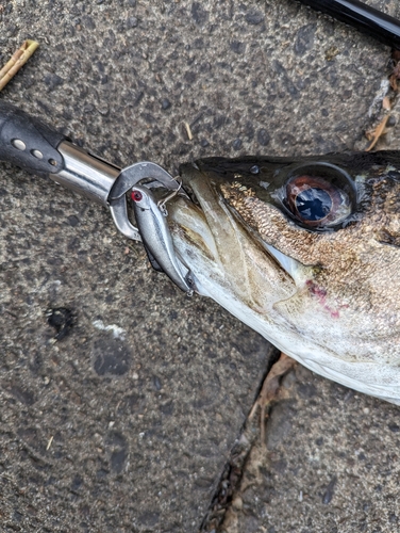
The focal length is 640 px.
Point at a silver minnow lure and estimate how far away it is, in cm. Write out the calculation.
Location: (156, 235)
Edges: (135, 186), (185, 291)
Size in pixels = sqrt((185 - 135)**2 + (291 - 186)**2) = 116 px
True size ~ 5.3 cm
Depth = focal length * true size / size in pixels = 640 * 5.3 / 116 = 29.2 cm
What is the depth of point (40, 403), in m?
0.338
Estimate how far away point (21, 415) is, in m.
0.334
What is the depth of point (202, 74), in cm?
35.5
